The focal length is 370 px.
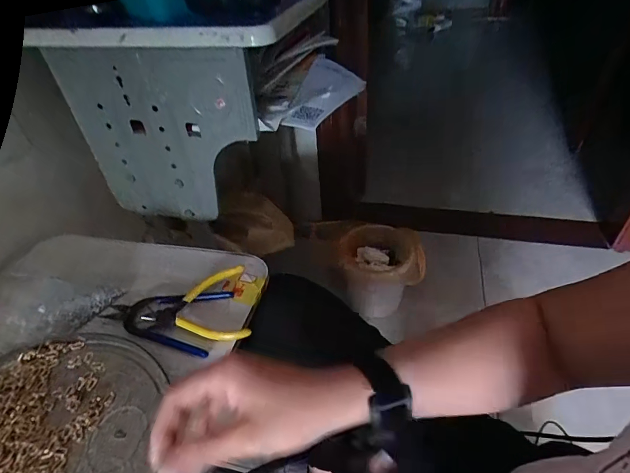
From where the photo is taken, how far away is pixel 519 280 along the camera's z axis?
1.18m

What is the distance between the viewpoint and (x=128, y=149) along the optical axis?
58.3 cm

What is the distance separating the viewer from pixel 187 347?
1.307 feet

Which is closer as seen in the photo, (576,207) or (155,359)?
(155,359)

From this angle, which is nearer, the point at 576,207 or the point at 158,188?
the point at 158,188

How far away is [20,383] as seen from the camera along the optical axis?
1.229ft

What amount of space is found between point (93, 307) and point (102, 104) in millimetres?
292

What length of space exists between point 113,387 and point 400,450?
299 millimetres

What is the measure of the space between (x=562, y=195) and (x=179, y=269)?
1.50m

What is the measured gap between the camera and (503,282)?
1.18 meters

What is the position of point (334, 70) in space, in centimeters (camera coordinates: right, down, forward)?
(3.9, -33.0, 73.7)

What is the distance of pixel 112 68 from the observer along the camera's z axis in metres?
0.50

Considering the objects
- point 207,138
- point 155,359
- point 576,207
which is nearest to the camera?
point 155,359

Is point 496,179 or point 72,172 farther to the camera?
point 496,179

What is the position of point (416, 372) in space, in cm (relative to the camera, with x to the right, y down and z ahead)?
(7.4, 9.9, 27.1)

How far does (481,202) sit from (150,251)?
1233 mm

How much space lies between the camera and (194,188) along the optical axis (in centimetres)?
60.6

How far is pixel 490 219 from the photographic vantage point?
1.47 m

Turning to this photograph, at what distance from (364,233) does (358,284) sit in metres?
0.18

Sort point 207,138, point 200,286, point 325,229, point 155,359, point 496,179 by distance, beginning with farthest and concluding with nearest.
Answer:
point 496,179 > point 325,229 > point 207,138 > point 200,286 > point 155,359

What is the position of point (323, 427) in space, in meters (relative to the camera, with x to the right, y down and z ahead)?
(0.005, 0.125, 0.244)

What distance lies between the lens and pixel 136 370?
38.2 centimetres

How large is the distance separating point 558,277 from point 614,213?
596 mm
